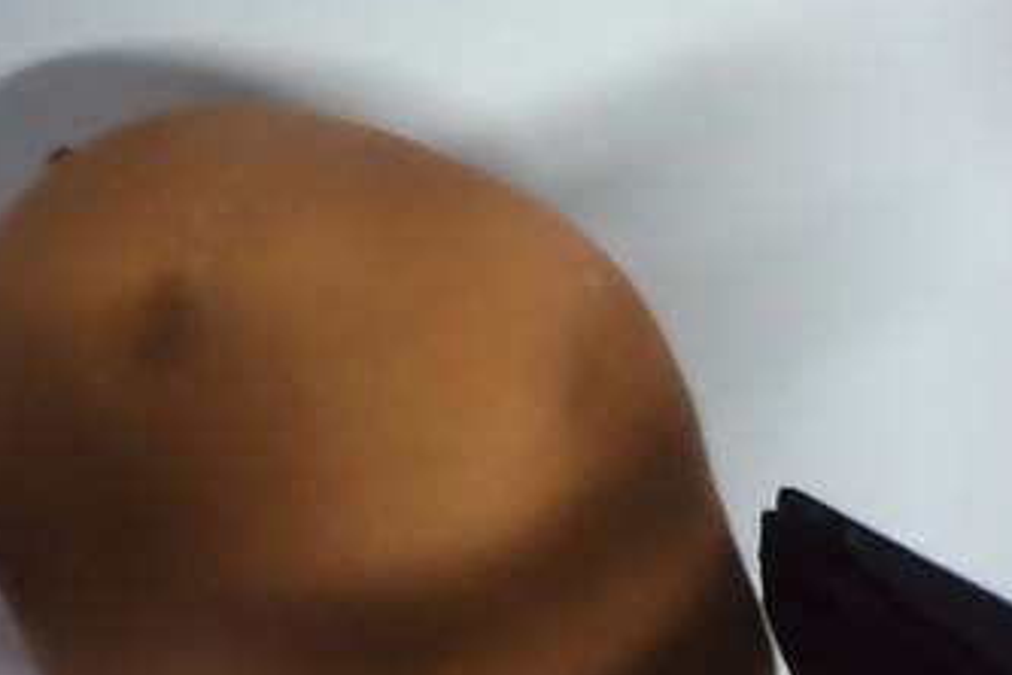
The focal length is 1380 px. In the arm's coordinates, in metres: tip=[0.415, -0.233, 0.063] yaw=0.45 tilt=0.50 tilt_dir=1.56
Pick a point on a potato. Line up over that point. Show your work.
Potato: pixel (347, 554)
Spot straight below the gripper: (338, 542)
Offset right in the image ~ -0.004 m
Offset up in the image ~ 0.001 m
Image right, in the arm's axes = (cos(yaw), sin(yaw)) = (cos(0.45), sin(0.45)) = (0.900, 0.435)
Image up, in the arm's axes = (-sin(yaw), cos(yaw)) = (-0.435, 0.900)
Move = offset right * image right + offset up * image up = -0.004 * (0.900, 0.435) + 0.001 * (-0.435, 0.900) = (-0.004, -0.001) m
New position = tip + move = (0.415, -0.233) + (-0.004, -0.001) = (0.411, -0.234) m
Length of the move = sqrt((-0.004)**2 + (-0.001)**2) = 0.004 m
Already lined up (within 0.02 m)? 0.004 < 0.02, so yes
